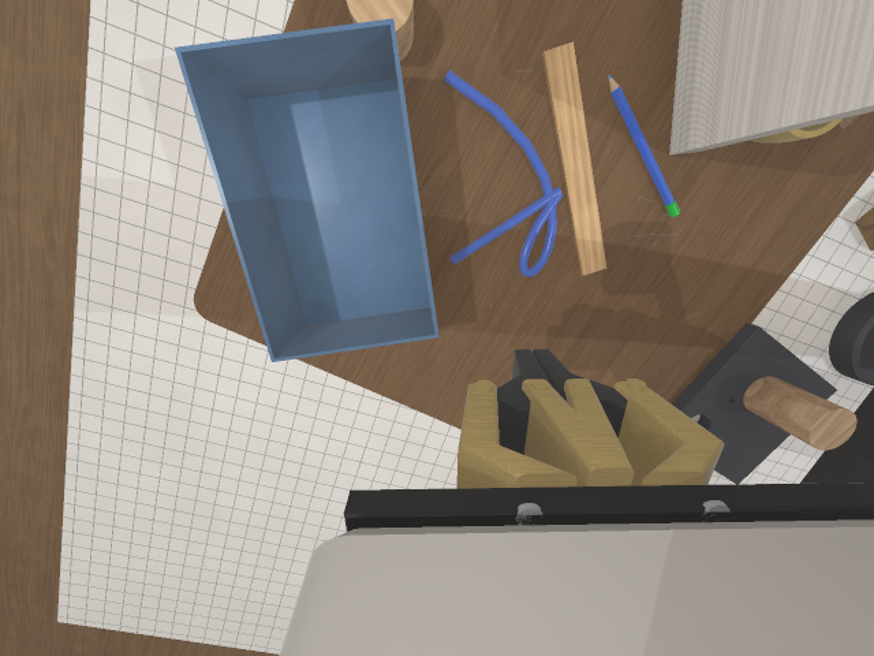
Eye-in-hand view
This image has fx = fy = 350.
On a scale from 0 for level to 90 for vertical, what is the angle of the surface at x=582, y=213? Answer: Approximately 0°.
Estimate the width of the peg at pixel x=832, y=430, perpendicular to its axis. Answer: Approximately 1.4 inches.
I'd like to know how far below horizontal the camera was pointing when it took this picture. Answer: Approximately 72°.
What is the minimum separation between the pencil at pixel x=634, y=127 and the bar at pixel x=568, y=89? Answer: Approximately 0.8 inches.
